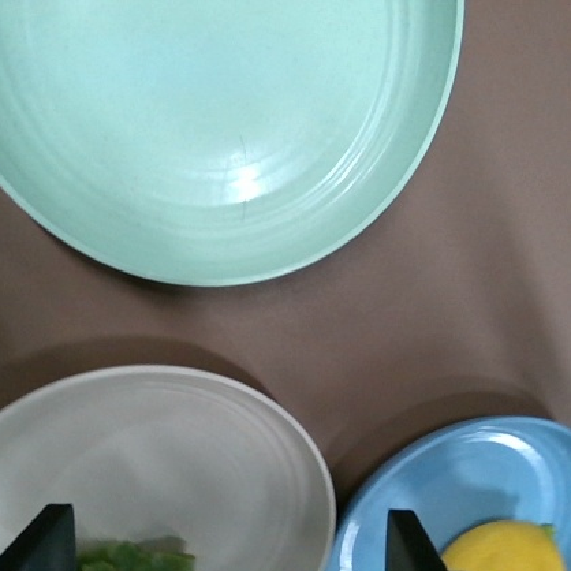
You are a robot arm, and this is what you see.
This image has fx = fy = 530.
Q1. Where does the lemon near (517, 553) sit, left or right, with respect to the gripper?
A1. right

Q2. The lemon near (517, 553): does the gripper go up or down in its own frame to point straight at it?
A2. down

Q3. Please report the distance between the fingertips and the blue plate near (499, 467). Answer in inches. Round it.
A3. 9 inches

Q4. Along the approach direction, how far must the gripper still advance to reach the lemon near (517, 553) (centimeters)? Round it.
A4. 14 centimeters

